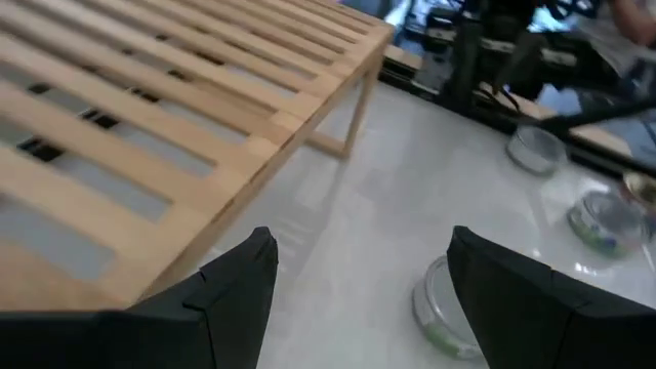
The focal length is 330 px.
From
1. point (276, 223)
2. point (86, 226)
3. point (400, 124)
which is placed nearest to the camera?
point (86, 226)

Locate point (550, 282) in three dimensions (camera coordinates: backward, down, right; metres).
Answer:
(-0.067, 0.019, 0.045)

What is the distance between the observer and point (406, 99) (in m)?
0.586

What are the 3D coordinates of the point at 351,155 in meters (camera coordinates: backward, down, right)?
(-0.444, -0.043, 0.027)

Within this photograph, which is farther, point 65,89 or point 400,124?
point 400,124

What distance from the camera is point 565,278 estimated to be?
0.227 ft

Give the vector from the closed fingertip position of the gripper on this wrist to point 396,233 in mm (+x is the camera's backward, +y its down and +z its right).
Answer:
(-258, 32, 62)

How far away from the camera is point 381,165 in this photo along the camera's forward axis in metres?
0.444

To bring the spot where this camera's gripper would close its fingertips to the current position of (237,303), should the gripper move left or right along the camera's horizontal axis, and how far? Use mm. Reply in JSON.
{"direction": "left", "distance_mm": 31}

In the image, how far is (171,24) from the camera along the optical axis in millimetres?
221

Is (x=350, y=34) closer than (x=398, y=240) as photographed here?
Yes

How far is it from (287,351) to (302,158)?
0.754 ft

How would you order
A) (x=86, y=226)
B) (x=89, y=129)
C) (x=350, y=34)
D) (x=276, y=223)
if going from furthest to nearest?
1. (x=276, y=223)
2. (x=350, y=34)
3. (x=89, y=129)
4. (x=86, y=226)

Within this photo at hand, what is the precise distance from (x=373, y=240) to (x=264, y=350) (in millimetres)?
154

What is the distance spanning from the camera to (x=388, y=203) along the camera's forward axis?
398 mm

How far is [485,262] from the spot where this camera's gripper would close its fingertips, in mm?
39

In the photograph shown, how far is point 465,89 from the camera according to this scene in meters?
0.562

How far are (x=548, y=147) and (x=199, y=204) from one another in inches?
21.61

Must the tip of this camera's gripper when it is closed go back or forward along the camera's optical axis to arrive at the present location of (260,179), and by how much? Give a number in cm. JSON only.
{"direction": "forward", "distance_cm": 4.8}

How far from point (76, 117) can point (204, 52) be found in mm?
92

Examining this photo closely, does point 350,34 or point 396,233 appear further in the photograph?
point 396,233

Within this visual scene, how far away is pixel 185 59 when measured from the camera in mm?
197

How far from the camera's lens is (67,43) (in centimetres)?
18.0

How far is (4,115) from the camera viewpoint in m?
0.140

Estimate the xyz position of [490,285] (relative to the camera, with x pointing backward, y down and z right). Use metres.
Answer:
(-0.081, 0.024, 0.039)

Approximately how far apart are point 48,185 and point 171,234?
0.050 m

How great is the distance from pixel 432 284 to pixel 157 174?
24.5 centimetres
